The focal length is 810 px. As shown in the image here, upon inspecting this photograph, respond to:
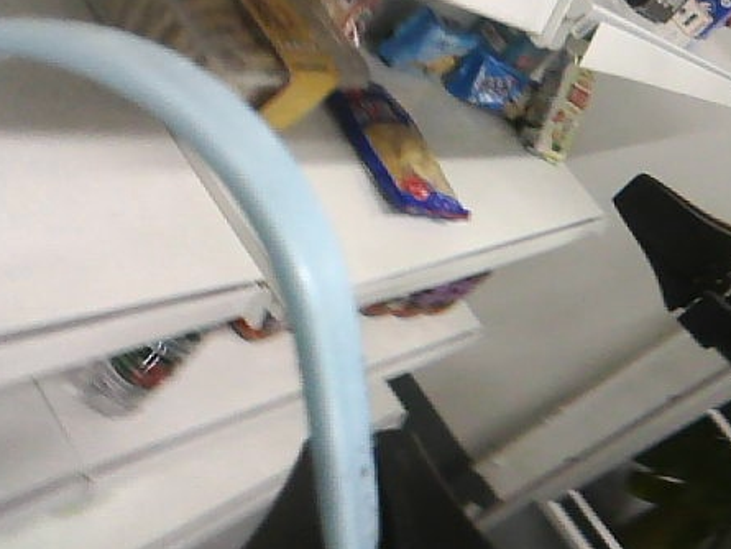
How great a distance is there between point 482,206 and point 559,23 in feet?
1.881

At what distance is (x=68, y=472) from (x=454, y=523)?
0.760 metres

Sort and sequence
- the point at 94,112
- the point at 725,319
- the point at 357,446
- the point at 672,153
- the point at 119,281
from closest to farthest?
the point at 357,446 → the point at 725,319 → the point at 119,281 → the point at 94,112 → the point at 672,153

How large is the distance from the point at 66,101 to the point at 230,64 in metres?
0.125

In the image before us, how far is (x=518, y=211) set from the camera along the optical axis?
1.161 m

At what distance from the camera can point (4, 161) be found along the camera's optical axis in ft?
1.712

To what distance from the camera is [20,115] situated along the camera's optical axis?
55.7 centimetres

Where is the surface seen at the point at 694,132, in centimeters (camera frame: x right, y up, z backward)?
(59.2, 25.6, -147.6)

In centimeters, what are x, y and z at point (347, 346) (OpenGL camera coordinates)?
(-0.2, -0.8, -9.0)

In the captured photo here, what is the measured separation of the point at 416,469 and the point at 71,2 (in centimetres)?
67.7

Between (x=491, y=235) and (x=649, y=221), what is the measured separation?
57.7 cm

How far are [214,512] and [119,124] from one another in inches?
27.90

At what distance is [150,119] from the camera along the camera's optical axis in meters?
0.664

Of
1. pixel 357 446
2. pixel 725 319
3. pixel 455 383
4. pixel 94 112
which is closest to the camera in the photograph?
pixel 357 446

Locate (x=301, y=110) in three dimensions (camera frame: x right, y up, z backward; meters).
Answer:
(-0.059, 0.151, -0.751)

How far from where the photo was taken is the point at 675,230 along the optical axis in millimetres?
452

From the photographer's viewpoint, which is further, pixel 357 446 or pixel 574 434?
pixel 574 434

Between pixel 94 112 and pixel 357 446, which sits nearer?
pixel 357 446

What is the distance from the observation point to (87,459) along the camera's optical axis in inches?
31.17

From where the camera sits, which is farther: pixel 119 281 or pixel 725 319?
pixel 119 281

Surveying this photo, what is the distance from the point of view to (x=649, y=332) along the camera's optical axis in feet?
5.087

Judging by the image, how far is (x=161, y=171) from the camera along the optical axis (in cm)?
63.3

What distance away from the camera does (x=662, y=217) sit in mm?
454
